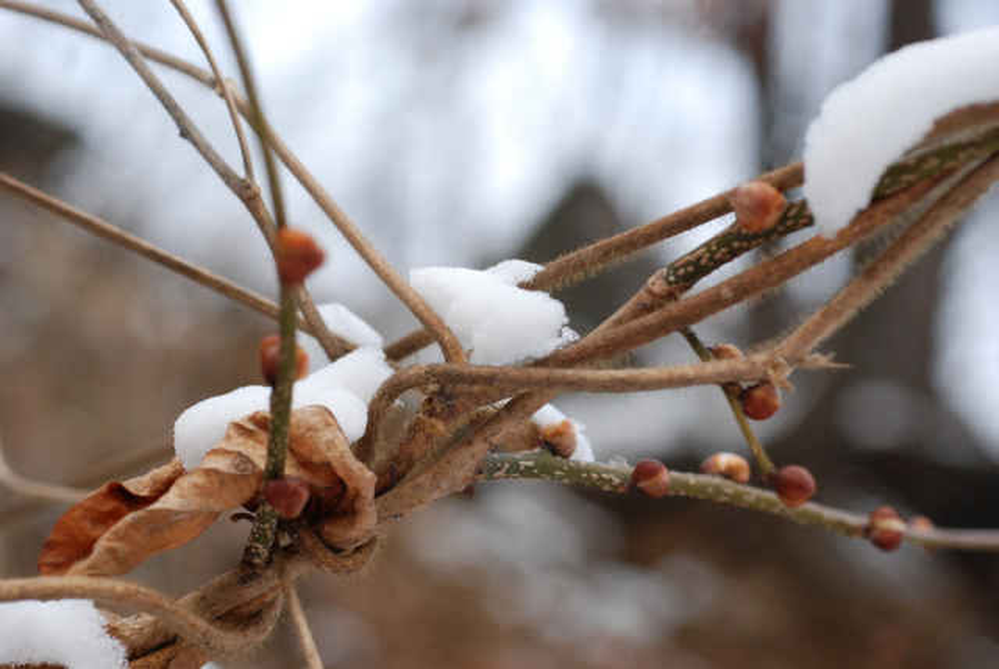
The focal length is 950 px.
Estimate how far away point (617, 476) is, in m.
0.132
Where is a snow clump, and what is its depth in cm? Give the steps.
Pixel: (308, 392)
Endpoints: (174, 435), (391, 373)
Apparent size = √((391 - 174)² + (435 - 373)²) = 226 px
Actual size ≈ 2.9 cm
Depth = focal length · actual size / apparent size = 950 · 2.9 / 226 = 12.2 cm
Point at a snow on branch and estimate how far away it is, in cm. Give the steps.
Pixel: (495, 311)
Endpoints: (411, 276), (573, 340)
Apparent size = √((573 - 411)² + (340 - 276)²) = 174 px
Actual size ≈ 2.3 cm
Depth = focal length · actual size / apparent size = 950 · 2.3 / 174 = 12.6 cm
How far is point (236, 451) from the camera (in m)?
0.111
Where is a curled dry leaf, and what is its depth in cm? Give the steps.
Pixel: (211, 495)
Endpoints: (42, 548), (361, 463)
Apparent size = √((361 - 42)² + (548 - 463)²) = 330 px
Actual size ≈ 3.9 cm
Depth = focal length · actual size / apparent size = 950 · 3.9 / 330 = 11.2 cm
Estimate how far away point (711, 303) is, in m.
0.106
